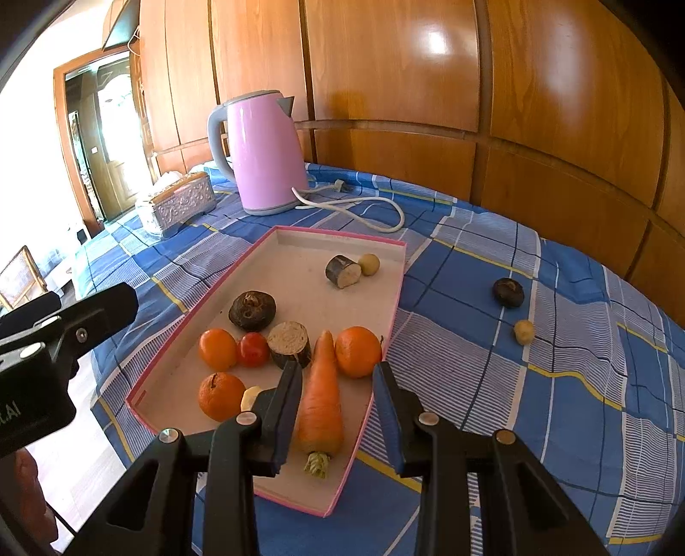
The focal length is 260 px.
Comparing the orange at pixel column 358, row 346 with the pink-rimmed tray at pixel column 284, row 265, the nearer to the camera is the orange.
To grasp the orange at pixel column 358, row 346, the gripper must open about 0.036 metres.
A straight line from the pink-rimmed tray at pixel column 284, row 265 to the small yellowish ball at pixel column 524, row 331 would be 0.298 metres long.
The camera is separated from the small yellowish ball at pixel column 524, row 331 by 0.221 metres.
